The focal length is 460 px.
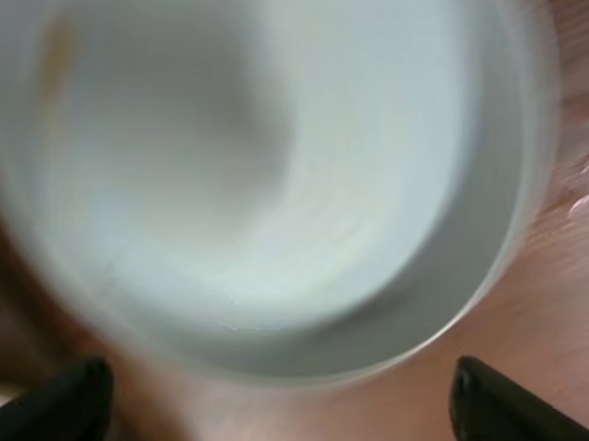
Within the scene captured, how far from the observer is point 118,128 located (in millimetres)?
169

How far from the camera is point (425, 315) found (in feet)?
0.57

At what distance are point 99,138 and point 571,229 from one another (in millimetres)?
171

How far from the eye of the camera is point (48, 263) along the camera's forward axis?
0.681ft

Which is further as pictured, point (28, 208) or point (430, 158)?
point (28, 208)

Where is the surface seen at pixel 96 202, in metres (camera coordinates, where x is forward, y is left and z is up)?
(0.184, 0.081, 0.007)

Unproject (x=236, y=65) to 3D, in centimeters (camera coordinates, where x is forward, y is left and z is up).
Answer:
(15.1, 1.9, 5.2)

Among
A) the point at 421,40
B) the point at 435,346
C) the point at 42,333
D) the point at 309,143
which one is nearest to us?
the point at 421,40

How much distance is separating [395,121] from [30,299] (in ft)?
0.64

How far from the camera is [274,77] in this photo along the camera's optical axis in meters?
0.15

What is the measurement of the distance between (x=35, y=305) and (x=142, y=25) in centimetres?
15.1

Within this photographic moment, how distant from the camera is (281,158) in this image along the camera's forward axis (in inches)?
6.27

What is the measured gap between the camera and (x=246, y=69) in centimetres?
15.0

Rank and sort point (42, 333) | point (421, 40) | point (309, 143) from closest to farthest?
point (421, 40) → point (309, 143) → point (42, 333)

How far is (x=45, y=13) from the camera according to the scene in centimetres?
16.1

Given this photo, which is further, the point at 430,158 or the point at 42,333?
the point at 42,333

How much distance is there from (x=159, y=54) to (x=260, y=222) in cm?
7.0

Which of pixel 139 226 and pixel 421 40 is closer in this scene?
pixel 421 40

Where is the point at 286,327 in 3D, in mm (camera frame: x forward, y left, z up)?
(185, 4, -43)

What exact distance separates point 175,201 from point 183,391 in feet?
0.34

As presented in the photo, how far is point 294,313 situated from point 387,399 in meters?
0.06

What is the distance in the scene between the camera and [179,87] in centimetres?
15.8

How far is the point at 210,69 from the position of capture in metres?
0.15
